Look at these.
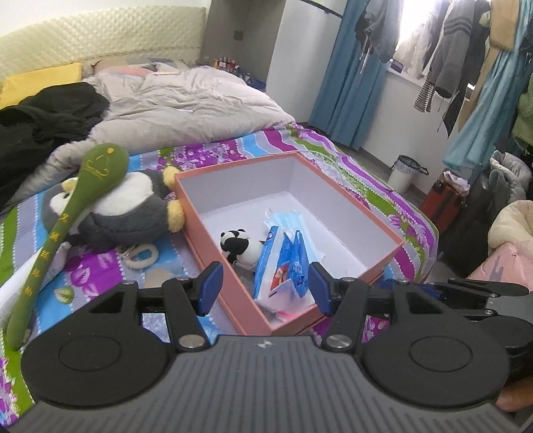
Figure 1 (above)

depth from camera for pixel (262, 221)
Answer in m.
0.568

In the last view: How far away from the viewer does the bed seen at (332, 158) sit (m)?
0.871

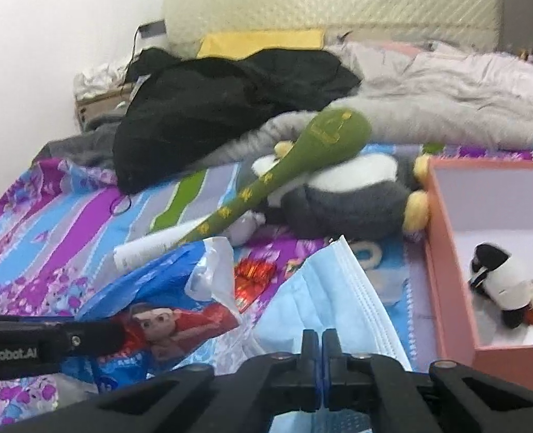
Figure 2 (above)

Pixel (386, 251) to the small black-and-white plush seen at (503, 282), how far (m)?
0.194

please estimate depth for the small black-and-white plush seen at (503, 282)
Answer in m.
0.336

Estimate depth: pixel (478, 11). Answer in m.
1.611

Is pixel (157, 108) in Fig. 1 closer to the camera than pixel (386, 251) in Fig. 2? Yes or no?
No.

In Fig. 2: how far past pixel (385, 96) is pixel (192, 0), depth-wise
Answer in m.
0.968

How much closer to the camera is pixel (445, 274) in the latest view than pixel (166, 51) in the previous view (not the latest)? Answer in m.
1.179

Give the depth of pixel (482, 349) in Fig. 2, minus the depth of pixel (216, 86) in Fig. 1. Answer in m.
-0.895

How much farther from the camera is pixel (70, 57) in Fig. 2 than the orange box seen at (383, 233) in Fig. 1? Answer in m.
1.281

